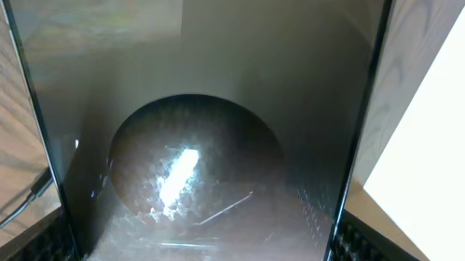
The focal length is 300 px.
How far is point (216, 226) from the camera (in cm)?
9.2
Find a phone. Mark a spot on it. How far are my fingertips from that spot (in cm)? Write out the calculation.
Where the fingertips would meet: pixel (207, 224), depth ≈ 9.5 cm
Phone: pixel (198, 56), depth ≈ 7.2 cm
Forward = object depth - fingertip depth = 7.2 - 9.5 = -2.3 cm
Right of the fingertips ≈ -0.2 cm
Down from the fingertips ≈ -4.8 cm
Distance = √(forward² + right² + down²) = √((-2.3)² + (-0.2)² + (-4.8)²) = 5.3 cm
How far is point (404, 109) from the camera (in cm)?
63.9
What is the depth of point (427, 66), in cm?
52.3
